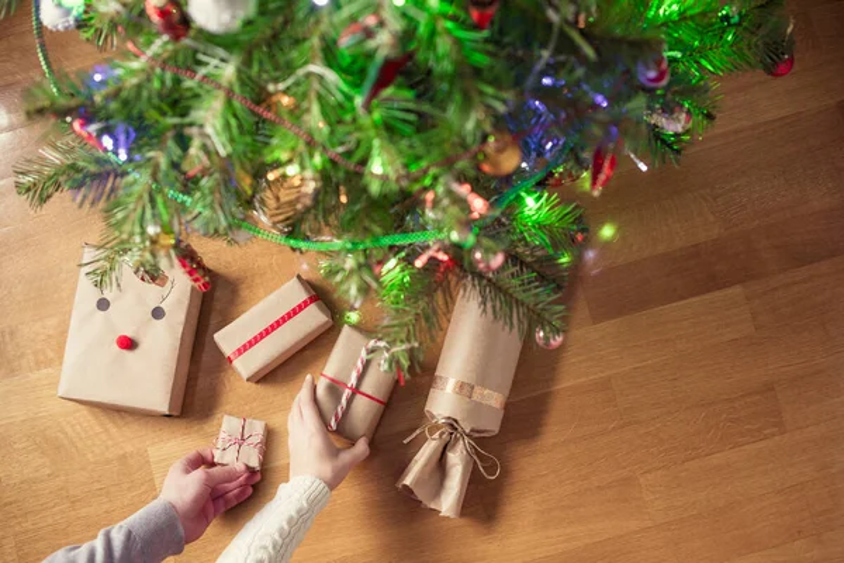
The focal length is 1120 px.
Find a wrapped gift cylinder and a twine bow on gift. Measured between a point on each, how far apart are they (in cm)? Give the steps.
Wrapped gift cylinder: at (462, 406), depth ≈ 157.0 cm
Twine bow on gift: at (464, 438), depth ≈ 159.7 cm
Difference in the image plane ≈ 5.0 cm
Depth difference = 159.7 − 157.0 = 2.7 cm
Straight-line distance = √(difference in the image plane² + depth difference²) = √(5.0² + 2.7²) = 5.7 cm
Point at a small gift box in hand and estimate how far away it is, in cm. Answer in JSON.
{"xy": [353, 386], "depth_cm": 159.7}
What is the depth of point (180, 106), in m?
1.164
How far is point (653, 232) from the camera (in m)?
1.676
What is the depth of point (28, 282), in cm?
170.5
